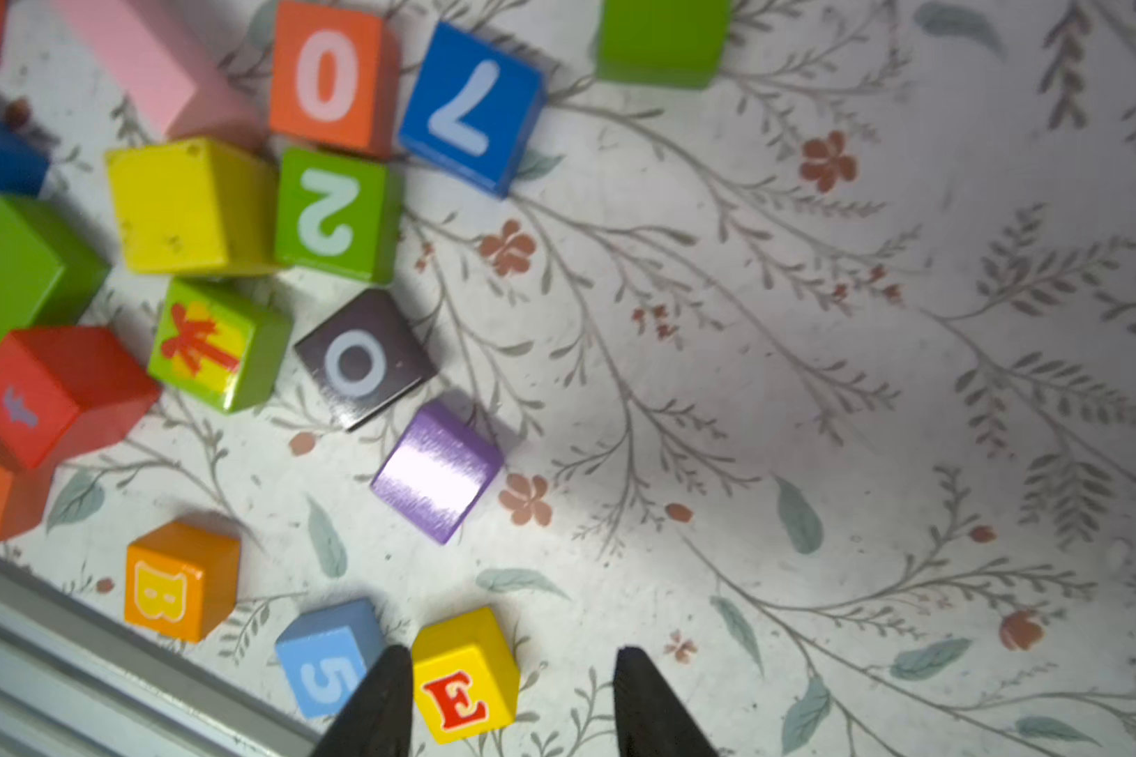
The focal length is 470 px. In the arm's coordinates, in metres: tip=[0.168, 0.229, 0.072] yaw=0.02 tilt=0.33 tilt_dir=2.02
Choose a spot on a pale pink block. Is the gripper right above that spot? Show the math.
Pale pink block: at (139, 39)
Spot straight below the gripper: (541, 540)
Offset right in the image ~ -0.098 m
Offset up in the image ~ 0.129 m
Image right, in the arm's axes = (cos(yaw), sin(yaw)) = (cos(0.02), sin(0.02)) = (1.000, 0.020)
Image up, in the arm's axes = (-sin(yaw), cos(yaw)) = (-0.020, 1.000)
Move = offset right * image right + offset up * image up = -0.098 * (1.000, 0.020) + 0.129 * (-0.020, 1.000) = (-0.101, 0.127) m
New position = tip + move = (0.168, 0.229) + (-0.101, 0.127) = (0.067, 0.356) m
Distance to move = sqrt((-0.101)**2 + 0.127**2) = 0.162 m
Lined up (within 0.02 m)? 0.162 >= 0.02, so no
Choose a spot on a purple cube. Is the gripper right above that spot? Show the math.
Purple cube: at (441, 465)
Spot straight below the gripper: (541, 540)
Offset right in the image ~ -0.029 m
Offset up in the image ~ 0.027 m
Image right, in the arm's axes = (cos(yaw), sin(yaw)) = (cos(0.02), sin(0.02)) = (1.000, 0.020)
Image up, in the arm's axes = (-sin(yaw), cos(yaw)) = (-0.020, 1.000)
Move = offset right * image right + offset up * image up = -0.029 * (1.000, 0.020) + 0.027 * (-0.020, 1.000) = (-0.030, 0.026) m
New position = tip + move = (0.168, 0.229) + (-0.030, 0.026) = (0.138, 0.255) m
Distance to move = sqrt((-0.030)**2 + 0.026**2) = 0.040 m
Lined up (within 0.02 m)? 0.040 >= 0.02, so no
